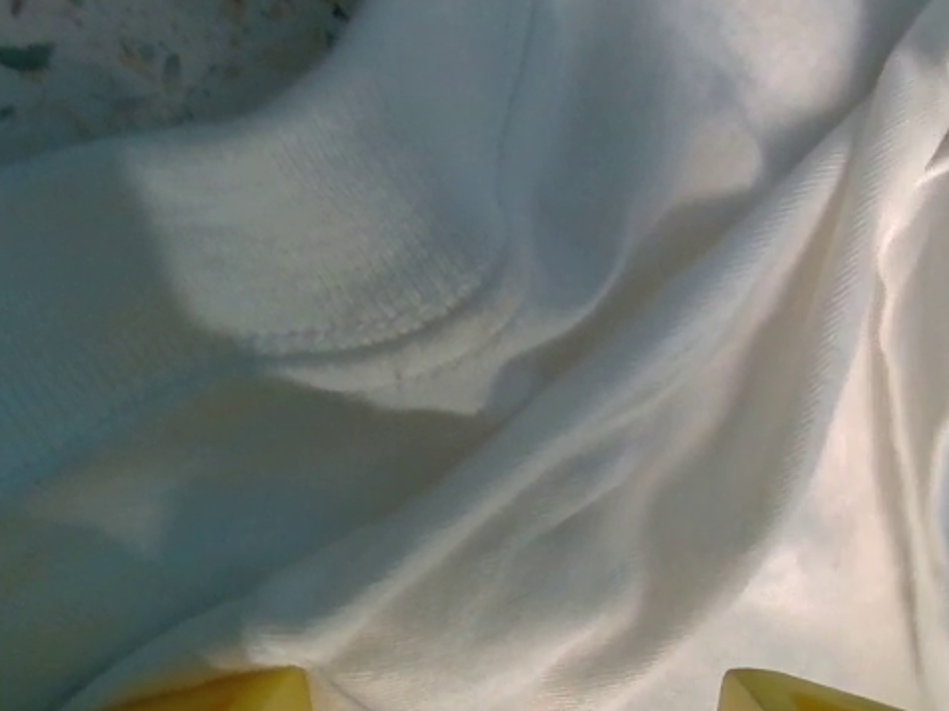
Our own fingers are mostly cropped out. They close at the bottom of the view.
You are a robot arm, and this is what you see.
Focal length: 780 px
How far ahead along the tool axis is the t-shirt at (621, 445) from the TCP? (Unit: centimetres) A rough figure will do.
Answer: I'd say 3 centimetres.
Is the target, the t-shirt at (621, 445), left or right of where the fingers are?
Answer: Easy: right.
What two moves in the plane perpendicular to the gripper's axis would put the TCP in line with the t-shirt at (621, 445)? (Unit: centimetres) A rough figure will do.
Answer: Go 1 centimetre to the right and 2 centimetres up.
